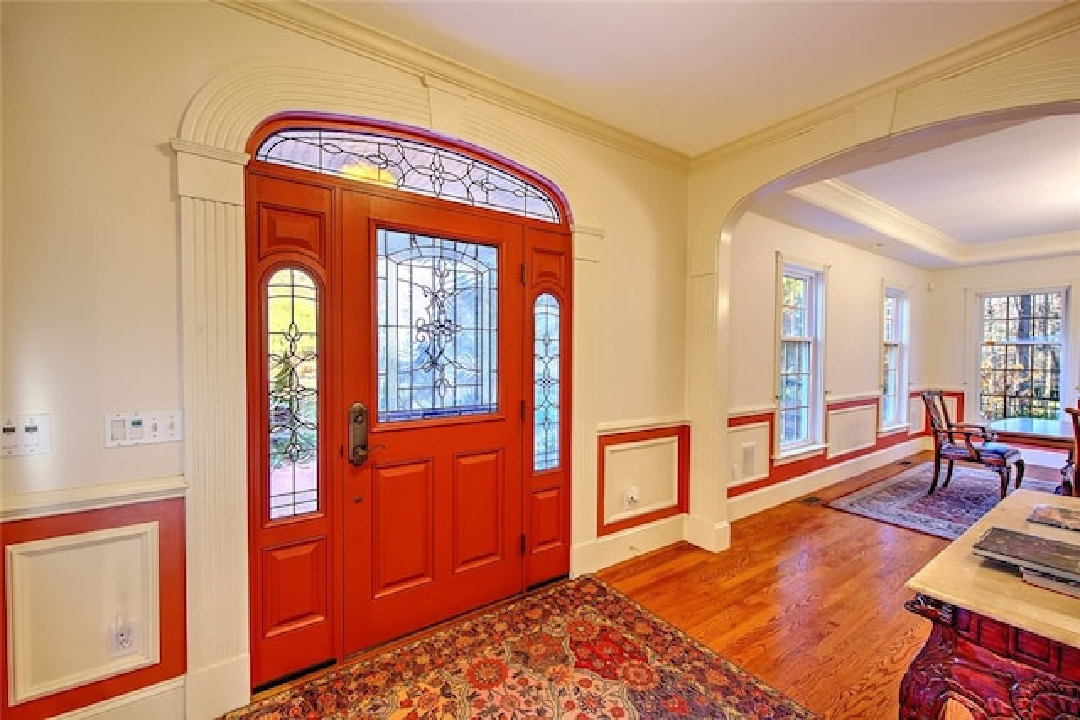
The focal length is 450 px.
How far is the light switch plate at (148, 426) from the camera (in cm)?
165.8
